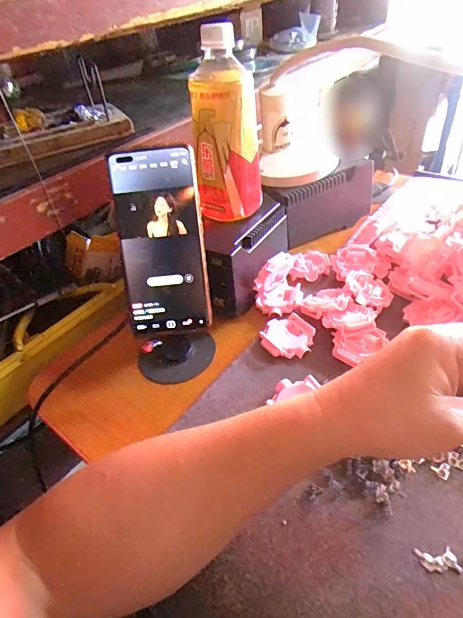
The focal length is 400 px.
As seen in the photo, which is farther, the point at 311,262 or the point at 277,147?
the point at 277,147

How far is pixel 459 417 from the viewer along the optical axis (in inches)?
8.55

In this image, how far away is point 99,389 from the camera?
15.84 inches

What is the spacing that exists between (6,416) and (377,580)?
408 mm

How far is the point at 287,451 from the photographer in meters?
0.238

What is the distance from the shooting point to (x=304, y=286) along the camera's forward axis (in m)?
0.489

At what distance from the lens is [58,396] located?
38.9cm

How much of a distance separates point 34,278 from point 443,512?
0.523 m

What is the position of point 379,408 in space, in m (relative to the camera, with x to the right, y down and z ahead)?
(0.085, 0.057, 0.226)

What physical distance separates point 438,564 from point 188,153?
354 mm

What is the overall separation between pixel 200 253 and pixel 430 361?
0.690ft

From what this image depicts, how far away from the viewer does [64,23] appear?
365mm

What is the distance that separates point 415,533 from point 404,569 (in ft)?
0.083

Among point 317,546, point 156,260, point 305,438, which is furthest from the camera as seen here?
point 156,260

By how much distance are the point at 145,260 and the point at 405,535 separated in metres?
0.292

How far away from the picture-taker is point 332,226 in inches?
22.88

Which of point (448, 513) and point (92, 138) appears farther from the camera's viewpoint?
point (92, 138)

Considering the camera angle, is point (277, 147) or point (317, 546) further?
point (277, 147)

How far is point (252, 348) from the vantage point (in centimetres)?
41.3

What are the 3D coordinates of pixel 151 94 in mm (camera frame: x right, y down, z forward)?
(-149, -397, 734)

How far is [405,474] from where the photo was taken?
0.298 metres

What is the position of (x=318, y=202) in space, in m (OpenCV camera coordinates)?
(0.117, -0.143, 0.532)

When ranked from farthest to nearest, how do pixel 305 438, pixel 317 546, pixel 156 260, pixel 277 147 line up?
1. pixel 277 147
2. pixel 156 260
3. pixel 317 546
4. pixel 305 438
